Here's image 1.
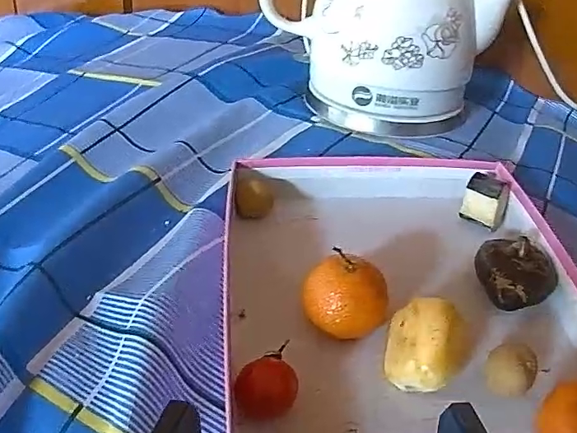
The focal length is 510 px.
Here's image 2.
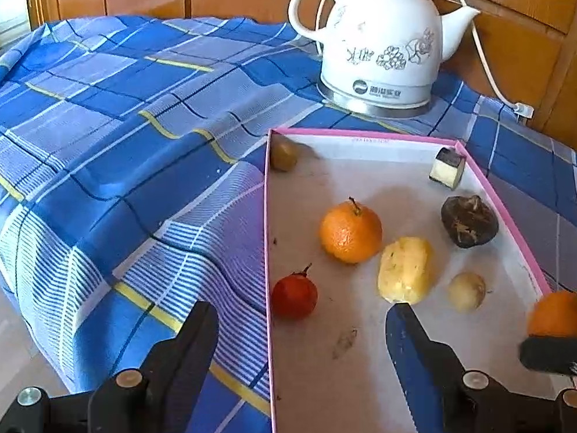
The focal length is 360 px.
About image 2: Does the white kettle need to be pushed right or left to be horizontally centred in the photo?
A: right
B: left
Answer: B
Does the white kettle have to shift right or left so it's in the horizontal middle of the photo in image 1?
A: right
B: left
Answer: B
